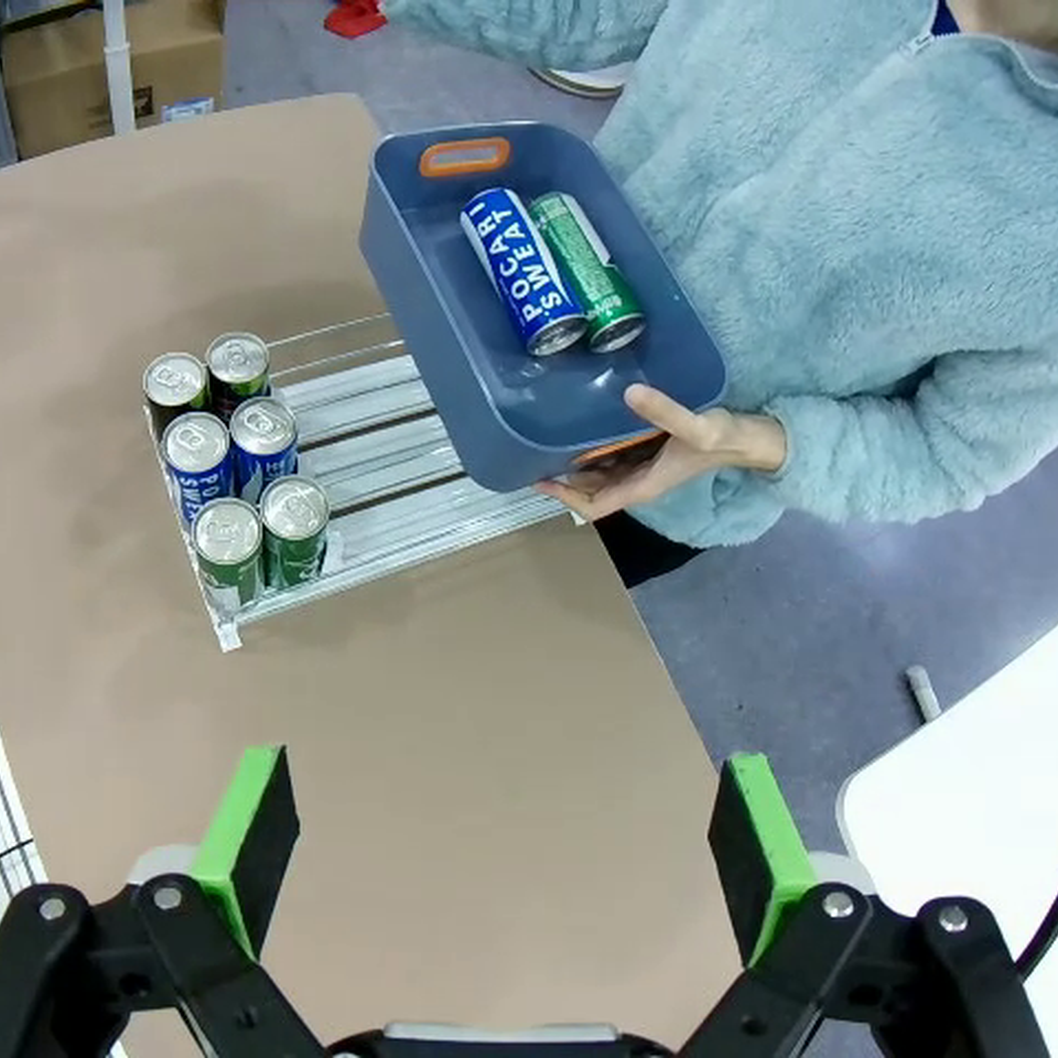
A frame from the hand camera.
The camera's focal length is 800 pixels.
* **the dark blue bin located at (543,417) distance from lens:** 585 millimetres
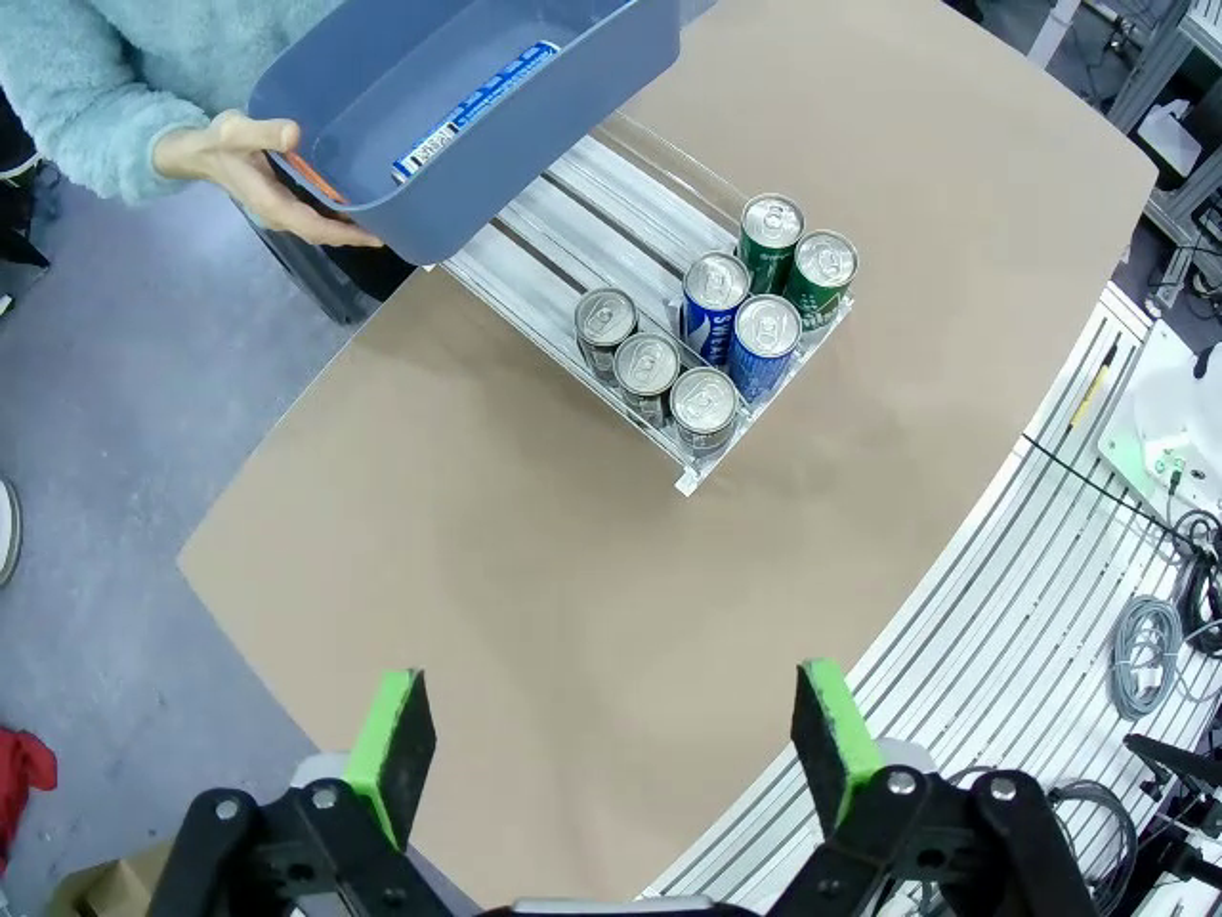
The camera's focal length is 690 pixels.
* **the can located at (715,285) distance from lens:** 514 millimetres
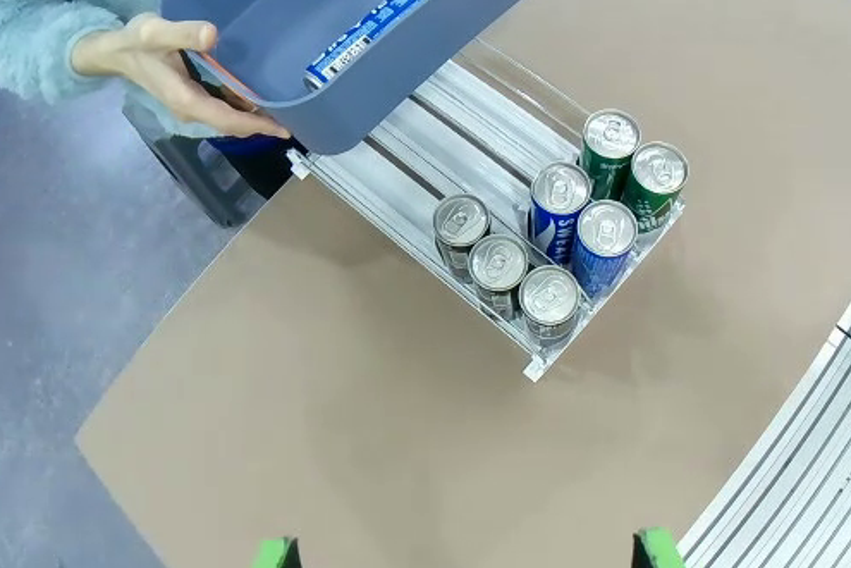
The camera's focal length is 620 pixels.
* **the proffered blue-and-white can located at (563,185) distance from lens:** 516 millimetres
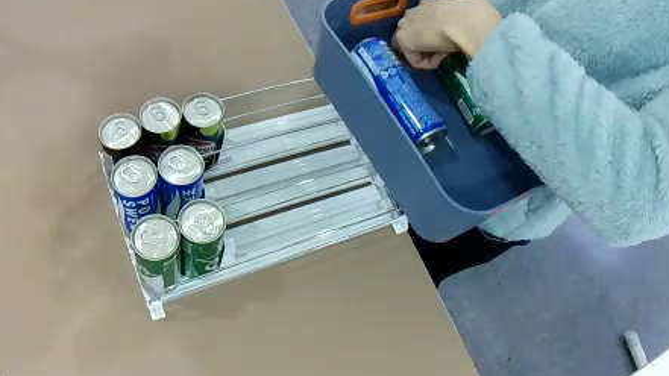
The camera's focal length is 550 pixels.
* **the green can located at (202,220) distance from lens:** 572 millimetres
